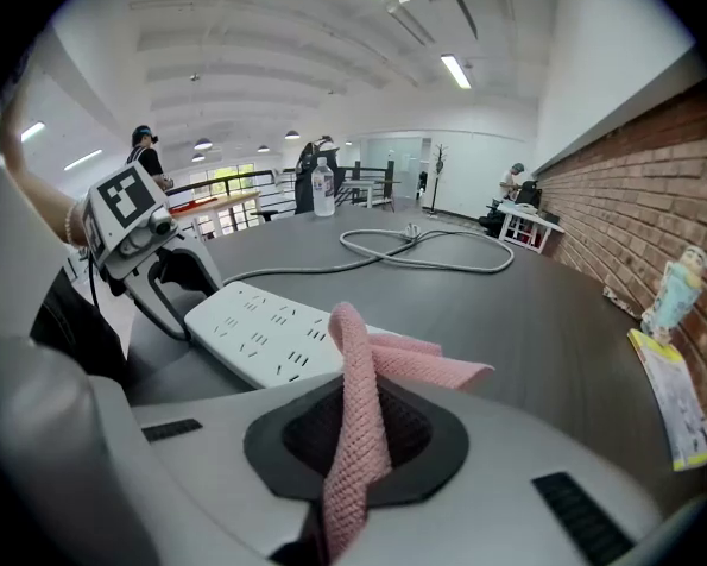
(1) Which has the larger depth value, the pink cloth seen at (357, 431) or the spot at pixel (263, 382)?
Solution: The spot at pixel (263, 382), it's more distant.
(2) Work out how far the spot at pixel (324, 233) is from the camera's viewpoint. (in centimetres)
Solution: Approximately 46.6 centimetres.
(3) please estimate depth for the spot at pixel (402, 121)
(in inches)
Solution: About 156.2 inches.
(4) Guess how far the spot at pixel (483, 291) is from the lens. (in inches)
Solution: 9.4 inches or so.
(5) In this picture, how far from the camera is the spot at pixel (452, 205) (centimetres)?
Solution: About 433.8 centimetres from the camera.
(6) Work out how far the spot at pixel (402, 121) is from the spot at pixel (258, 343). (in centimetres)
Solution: About 623.6 centimetres apart.
